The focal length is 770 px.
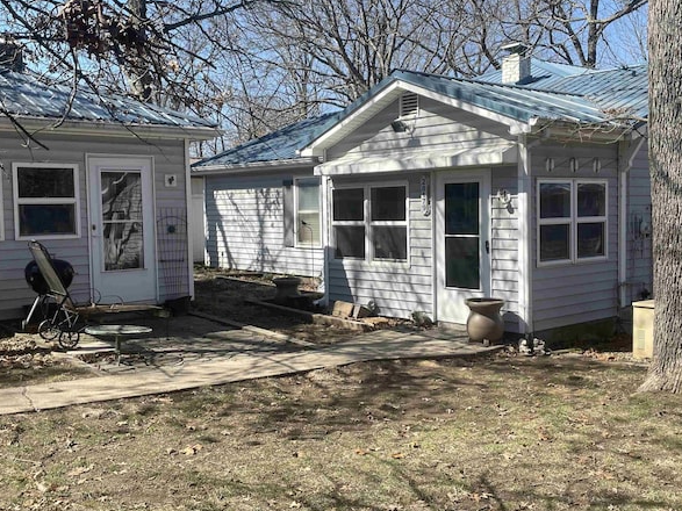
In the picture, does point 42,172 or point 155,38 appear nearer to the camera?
point 155,38

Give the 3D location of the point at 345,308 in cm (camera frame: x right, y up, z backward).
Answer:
(7, -81, -1188)

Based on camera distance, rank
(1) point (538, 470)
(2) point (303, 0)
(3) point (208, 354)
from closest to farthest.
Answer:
(1) point (538, 470)
(3) point (208, 354)
(2) point (303, 0)

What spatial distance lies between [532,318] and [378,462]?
196 inches

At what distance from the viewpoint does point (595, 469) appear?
16.8 ft

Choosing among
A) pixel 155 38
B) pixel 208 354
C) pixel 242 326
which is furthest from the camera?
pixel 242 326

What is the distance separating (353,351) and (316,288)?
6.61 meters

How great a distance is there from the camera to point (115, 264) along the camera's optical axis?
11.7 meters

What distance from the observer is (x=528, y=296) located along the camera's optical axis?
9.67 m

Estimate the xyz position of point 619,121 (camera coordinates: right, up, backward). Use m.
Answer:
(3.68, 1.77, -10.16)

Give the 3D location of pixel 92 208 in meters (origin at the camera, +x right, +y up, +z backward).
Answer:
(-3.65, 0.69, -11.40)

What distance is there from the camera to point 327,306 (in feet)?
40.9

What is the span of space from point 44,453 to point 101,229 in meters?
6.42

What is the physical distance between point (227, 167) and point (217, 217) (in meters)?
1.83

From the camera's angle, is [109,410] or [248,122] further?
[248,122]

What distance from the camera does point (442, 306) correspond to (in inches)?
426

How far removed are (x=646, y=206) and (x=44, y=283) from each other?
340 inches

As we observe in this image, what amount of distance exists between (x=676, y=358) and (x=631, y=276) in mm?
4448

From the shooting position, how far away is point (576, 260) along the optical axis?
1039cm

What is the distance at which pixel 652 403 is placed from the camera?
674cm

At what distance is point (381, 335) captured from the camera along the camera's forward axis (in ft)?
34.3

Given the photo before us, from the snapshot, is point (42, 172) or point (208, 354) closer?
point (208, 354)

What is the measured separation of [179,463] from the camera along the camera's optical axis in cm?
534
